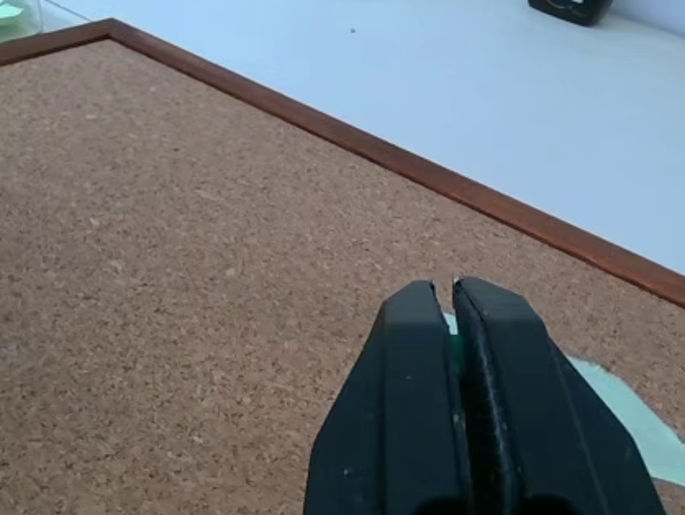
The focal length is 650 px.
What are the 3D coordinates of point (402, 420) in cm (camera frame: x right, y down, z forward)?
(0.6, 1.6, 6.5)

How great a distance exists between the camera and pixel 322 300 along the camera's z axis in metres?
0.206

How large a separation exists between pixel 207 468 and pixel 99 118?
0.179m

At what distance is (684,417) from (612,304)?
0.159 feet

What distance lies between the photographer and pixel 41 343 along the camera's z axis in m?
0.180

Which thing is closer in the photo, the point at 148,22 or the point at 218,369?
the point at 218,369

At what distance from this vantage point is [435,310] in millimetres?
83

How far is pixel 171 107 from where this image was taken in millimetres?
293

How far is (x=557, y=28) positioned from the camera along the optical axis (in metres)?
0.513

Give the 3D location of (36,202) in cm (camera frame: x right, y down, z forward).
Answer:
(-10.6, -1.9, 22.8)

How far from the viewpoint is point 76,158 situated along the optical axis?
0.252m

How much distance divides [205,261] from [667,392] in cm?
15.2

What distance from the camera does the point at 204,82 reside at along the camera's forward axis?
31.8 centimetres

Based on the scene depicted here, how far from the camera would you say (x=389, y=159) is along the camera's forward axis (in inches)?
10.96

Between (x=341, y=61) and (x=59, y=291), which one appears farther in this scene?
(x=341, y=61)

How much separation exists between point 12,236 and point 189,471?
10.7 cm

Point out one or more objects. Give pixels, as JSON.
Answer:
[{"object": "green note", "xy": [649, 440]}]

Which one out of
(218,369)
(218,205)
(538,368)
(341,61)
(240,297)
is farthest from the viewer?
(341,61)
